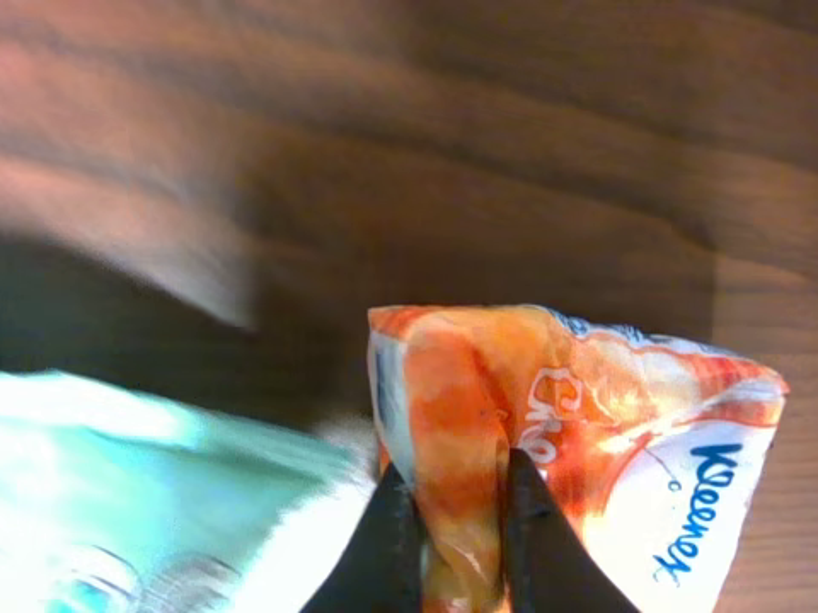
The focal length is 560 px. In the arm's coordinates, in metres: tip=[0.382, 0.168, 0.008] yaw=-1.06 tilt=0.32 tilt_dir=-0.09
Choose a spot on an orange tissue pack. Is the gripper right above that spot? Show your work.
Orange tissue pack: pixel (592, 424)
Spot straight below the gripper: (447, 507)
Offset right in the image ≈ 0.024 m
Offset up in the image ≈ 0.015 m
Image right, in the arm's axes = (cos(yaw), sin(yaw)) = (cos(-1.06), sin(-1.06)) = (0.489, -0.872)
Image up, in the arm's axes = (-sin(yaw), cos(yaw)) = (0.872, 0.489)
Move = offset right × image right + offset up × image up = 0.024 × (0.489, -0.872) + 0.015 × (0.872, 0.489) = (0.025, -0.014) m
New position = tip + move = (0.382, 0.168) + (0.025, -0.014) = (0.407, 0.154) m
Distance to move = √(0.025² + (-0.014)²) = 0.029 m
Lined up (within 0.02 m)? 0.029 ≥ 0.02, so no
